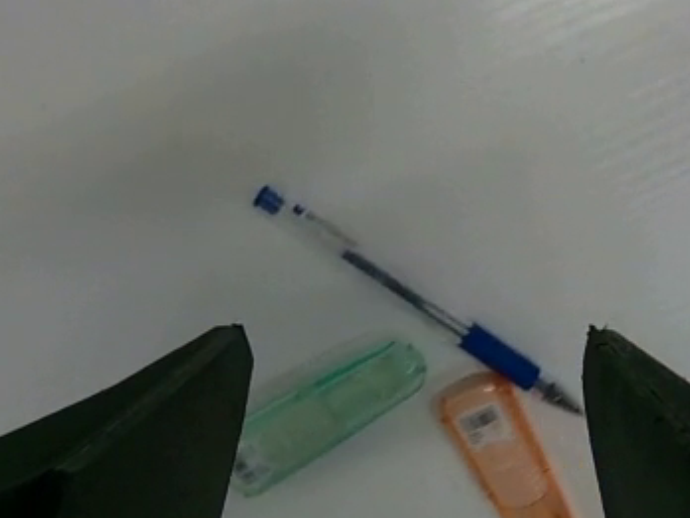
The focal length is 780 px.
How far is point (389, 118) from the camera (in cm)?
25.1
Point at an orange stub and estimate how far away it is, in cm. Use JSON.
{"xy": [512, 471], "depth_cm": 27.4}
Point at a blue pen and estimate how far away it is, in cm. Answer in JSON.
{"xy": [407, 296], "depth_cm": 26.6}
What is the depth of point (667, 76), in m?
0.25
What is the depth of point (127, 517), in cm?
9.5
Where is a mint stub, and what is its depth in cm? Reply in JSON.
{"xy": [328, 411], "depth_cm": 27.1}
